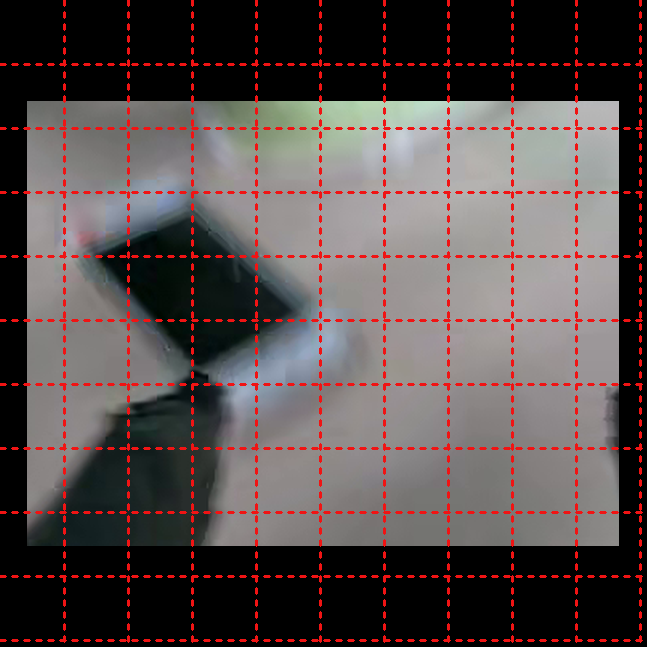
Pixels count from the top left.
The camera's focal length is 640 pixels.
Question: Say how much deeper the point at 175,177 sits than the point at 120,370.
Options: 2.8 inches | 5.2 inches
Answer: 2.8 inches

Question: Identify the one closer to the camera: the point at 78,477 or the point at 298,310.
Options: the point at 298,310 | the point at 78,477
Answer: the point at 78,477

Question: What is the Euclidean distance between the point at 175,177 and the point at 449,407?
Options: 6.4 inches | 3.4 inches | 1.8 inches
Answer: 6.4 inches

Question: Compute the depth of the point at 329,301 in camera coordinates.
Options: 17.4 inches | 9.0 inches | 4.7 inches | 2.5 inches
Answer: 9.0 inches

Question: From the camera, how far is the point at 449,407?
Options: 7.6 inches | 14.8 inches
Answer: 7.6 inches

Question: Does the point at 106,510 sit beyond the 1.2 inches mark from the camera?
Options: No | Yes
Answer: Yes

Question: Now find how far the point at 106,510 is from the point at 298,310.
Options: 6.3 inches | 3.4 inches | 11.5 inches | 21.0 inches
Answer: 6.3 inches

